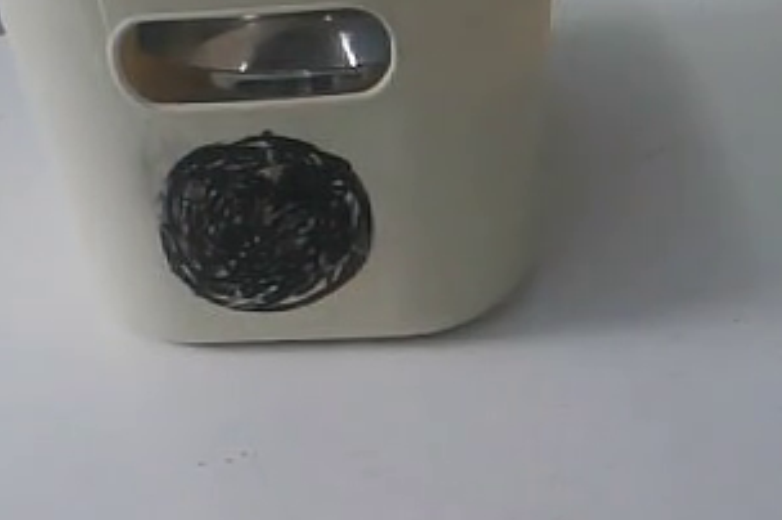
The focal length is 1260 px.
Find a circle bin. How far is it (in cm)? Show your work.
Pixel: (356, 202)
Opposite edges: (37, 114), (541, 114)
Apparent size = 541 - 37 = 504 px
Actual size ≈ 15.4 cm
Depth = focal length · actual size / apparent size = 1260 · 15.4 / 504 = 38.5 cm
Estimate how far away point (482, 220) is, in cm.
39.8
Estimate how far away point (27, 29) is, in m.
0.36
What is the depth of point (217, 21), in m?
0.38
